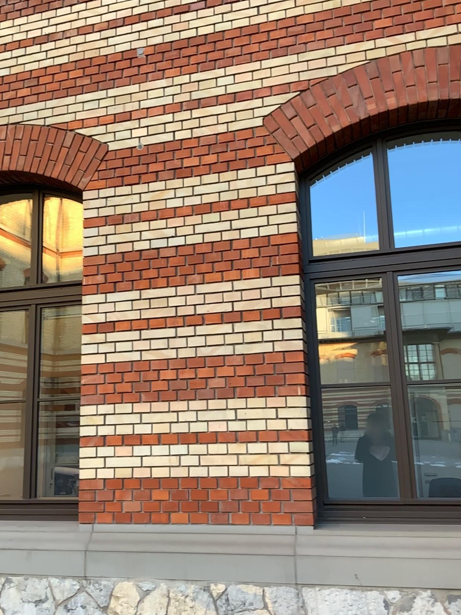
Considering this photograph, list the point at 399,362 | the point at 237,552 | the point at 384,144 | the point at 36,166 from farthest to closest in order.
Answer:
the point at 36,166
the point at 384,144
the point at 399,362
the point at 237,552

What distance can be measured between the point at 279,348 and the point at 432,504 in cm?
133

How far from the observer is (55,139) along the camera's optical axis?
4512mm

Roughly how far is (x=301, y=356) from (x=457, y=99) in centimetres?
191

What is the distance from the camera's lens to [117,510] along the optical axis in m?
3.86

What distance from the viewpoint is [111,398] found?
13.1 ft

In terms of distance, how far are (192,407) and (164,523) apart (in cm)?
75

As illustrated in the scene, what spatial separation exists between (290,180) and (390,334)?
1207 mm

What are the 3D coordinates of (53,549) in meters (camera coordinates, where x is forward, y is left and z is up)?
(3.81, 1.15, -1.57)

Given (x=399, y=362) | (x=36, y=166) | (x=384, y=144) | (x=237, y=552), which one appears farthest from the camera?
(x=36, y=166)

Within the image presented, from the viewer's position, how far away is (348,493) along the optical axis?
377cm

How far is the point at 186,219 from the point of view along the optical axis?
4105 mm

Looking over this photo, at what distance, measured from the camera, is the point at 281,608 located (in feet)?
11.1

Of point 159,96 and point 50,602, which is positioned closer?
point 50,602

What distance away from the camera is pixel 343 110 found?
156 inches

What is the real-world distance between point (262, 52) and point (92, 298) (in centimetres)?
211

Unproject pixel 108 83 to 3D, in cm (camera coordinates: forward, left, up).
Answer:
(456, 93, 172)

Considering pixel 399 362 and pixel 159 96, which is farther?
pixel 159 96

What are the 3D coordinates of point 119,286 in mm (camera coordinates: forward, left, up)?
(4137, 773, 144)

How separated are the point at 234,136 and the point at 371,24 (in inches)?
46.2

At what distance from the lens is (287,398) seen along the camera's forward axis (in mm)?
3715

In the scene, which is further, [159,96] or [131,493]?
[159,96]

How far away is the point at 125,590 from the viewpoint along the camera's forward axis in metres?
3.61
